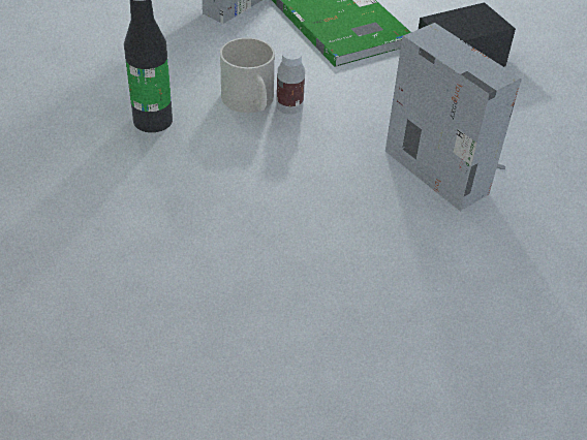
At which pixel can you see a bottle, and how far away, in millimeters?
[147, 63], 1170 millimeters

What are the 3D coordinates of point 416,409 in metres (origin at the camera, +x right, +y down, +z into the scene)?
(0.139, 0.213, 0.933)

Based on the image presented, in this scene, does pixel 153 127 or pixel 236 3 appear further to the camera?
pixel 236 3

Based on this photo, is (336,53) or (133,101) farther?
(336,53)

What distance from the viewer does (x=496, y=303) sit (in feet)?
3.434

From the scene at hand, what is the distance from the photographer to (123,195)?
1.159 m

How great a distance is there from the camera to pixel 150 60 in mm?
1168

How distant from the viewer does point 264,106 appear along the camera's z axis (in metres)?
1.256

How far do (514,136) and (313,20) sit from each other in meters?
0.419

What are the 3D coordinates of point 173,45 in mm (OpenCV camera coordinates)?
(-206, -298, 1424)

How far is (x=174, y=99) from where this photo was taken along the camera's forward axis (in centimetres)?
131.8

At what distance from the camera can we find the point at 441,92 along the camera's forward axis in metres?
1.088

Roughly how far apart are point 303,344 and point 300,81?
0.452 metres

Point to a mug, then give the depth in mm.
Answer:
[247, 82], 1260 mm

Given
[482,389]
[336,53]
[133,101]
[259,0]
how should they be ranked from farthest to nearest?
[259,0] → [336,53] → [133,101] → [482,389]

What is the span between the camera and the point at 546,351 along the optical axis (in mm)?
996

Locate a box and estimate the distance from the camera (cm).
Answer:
[450,114], 109.3 cm

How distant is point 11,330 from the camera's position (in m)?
0.990

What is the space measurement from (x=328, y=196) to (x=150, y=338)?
33.4 cm

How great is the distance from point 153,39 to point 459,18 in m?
0.529
